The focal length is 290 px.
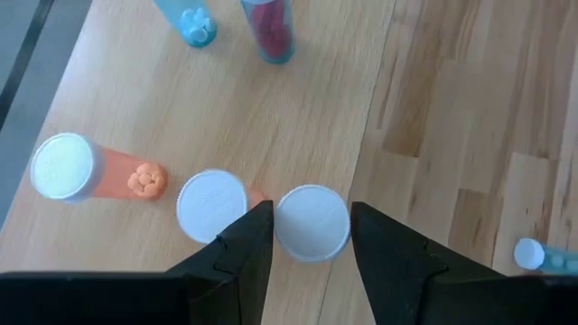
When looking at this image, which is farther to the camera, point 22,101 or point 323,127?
point 22,101

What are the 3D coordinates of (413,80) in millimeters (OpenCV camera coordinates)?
(131, -90, 312)

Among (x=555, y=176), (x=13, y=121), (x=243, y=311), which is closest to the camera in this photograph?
(x=243, y=311)

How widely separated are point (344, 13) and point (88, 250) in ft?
0.670

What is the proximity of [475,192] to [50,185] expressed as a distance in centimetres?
32.9

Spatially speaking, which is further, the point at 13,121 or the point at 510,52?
the point at 13,121

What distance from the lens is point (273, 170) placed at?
164 mm

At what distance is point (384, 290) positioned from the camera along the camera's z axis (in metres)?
0.079

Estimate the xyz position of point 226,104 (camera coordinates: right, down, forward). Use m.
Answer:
(-0.038, -0.036, 0.173)

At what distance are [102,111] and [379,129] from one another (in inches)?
9.69

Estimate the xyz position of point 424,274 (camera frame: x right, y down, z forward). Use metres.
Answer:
(0.028, 0.023, 0.061)

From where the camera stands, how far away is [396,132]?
1.003 feet

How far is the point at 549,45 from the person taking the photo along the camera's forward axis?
0.997ft

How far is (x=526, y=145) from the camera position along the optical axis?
291 millimetres

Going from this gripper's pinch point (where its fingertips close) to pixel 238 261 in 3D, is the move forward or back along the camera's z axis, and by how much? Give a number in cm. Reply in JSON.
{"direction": "back", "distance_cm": 4.7}

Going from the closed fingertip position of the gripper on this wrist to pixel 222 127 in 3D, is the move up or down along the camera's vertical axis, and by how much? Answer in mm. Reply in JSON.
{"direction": "up", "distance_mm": 41}

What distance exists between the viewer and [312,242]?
0.306 ft

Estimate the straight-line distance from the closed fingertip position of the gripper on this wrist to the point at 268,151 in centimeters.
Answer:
6.6

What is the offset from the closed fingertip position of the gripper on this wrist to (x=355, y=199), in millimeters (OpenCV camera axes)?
(56, 16, 190)

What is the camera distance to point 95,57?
18.7cm

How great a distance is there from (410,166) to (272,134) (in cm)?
18.8

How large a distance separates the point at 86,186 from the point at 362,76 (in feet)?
0.476

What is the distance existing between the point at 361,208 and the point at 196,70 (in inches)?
5.32

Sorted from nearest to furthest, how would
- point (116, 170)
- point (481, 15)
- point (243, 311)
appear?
point (243, 311)
point (116, 170)
point (481, 15)

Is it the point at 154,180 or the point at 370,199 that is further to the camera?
the point at 370,199

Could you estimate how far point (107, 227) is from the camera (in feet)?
0.551

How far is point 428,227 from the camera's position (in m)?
0.289
